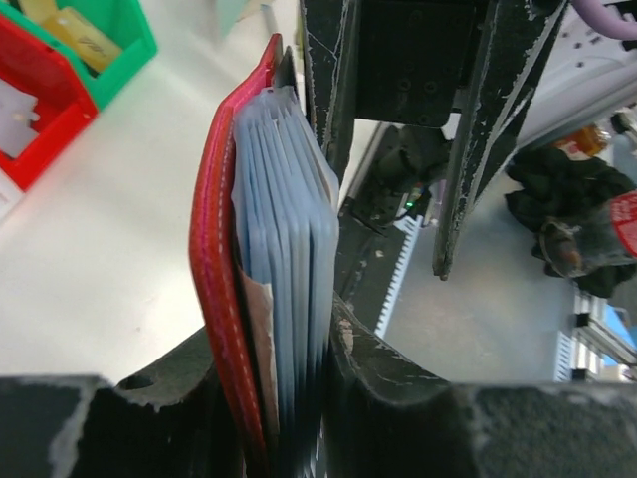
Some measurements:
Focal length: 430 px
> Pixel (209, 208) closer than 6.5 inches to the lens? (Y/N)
Y
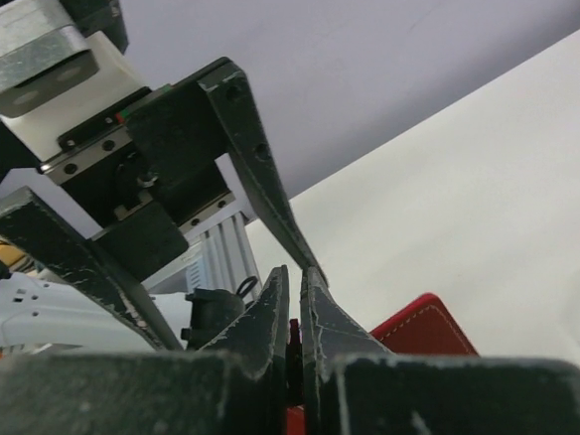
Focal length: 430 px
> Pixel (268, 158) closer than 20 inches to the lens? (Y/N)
Y
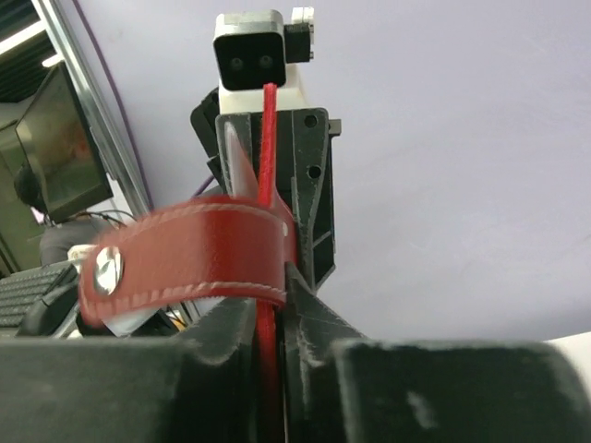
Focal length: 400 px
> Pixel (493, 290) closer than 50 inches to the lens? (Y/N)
Y
